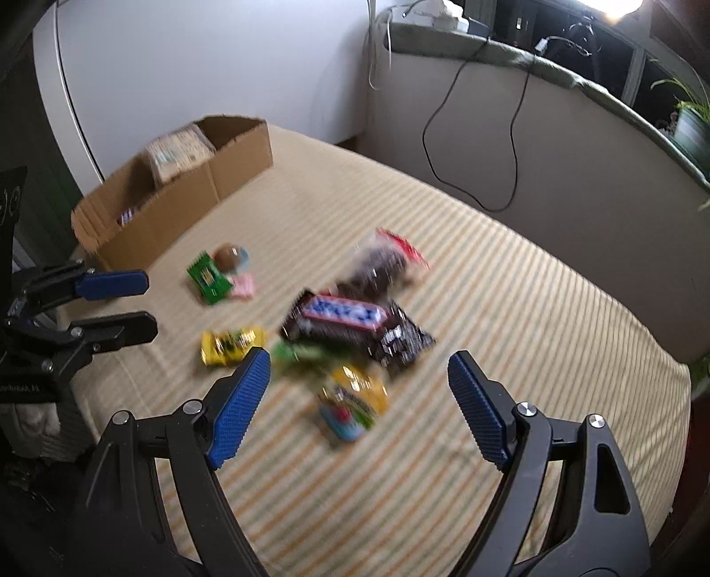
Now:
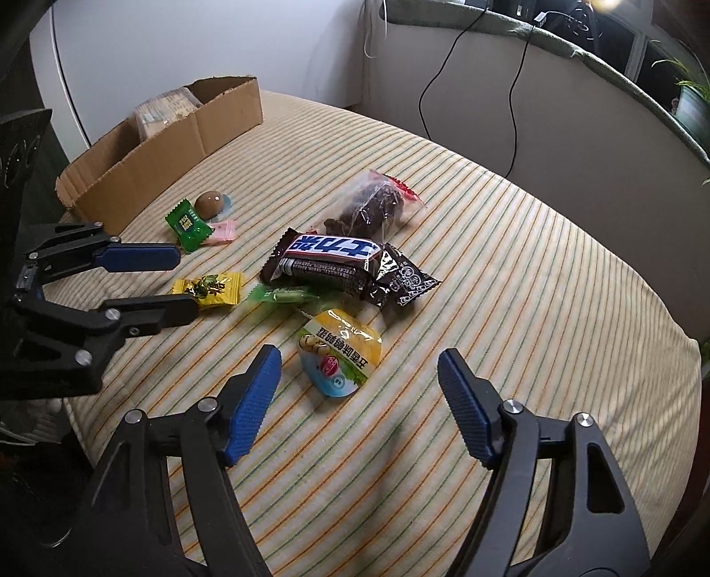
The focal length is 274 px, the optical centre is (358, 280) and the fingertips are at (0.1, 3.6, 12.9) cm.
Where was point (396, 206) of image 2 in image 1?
[400, 270]
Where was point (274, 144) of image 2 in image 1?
[285, 192]
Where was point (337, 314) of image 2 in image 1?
[349, 369]
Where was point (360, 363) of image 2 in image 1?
[368, 410]
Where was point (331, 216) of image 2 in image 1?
[342, 278]
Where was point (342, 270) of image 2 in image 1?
[353, 334]
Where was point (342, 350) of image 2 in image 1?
[354, 400]
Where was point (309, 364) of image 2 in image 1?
[326, 412]
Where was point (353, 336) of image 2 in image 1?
[362, 387]
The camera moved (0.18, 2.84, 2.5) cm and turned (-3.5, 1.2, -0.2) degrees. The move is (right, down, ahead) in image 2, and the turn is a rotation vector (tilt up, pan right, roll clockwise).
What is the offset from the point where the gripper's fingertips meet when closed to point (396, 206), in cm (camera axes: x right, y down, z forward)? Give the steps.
Same point in image 1: (400, 270)
Lens distortion: small
With the camera's turn undone = (400, 270) rotated by (3.5, -1.2, 0.2) degrees = (394, 253)
Shift in y = 253 - 206 = 47 px
Pixels from centre = 253 - 280 = -27 px
Depth = (focal length * move down - pixels from centre * move ahead) / shift = (274 * 2.84 - (-27) * 2.5) / 47 = (778.16 - (-67.5)) / 47 = 845.66 / 47 = 18.0 cm
Right of the camera ~ 2.5 cm
Down from the camera ~ -5.1 cm
From the fingertips = (right, down, depth) - fingertips = (2.5, -5.1, 18.0) - (0.1, 3.6, 12.9) = (2.4, -8.7, 5.1) cm
Between the fingers? no
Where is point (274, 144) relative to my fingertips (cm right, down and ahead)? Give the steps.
Same point in image 1: (285, 192)
Lens distortion: too large to triangulate
Depth ~ 25.8 cm
Right of the camera ~ -9.1 cm
Down from the camera ~ -14.6 cm
From the fingertips = (right, down, depth) - fingertips = (-9.1, -14.6, 25.8) - (0.1, 3.6, 12.9) = (-9.2, -18.2, 12.9) cm
Between the fingers? no
